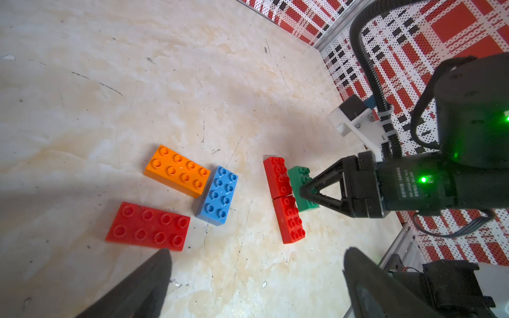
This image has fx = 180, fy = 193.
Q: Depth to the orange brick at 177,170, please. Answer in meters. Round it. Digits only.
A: 0.20
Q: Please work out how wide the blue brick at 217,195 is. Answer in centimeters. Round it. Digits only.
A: 3
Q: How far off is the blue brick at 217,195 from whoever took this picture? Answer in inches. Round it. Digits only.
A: 8
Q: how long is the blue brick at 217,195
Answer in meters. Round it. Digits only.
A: 0.06
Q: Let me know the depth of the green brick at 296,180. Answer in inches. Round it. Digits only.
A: 11
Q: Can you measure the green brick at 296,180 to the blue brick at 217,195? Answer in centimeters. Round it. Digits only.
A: 13
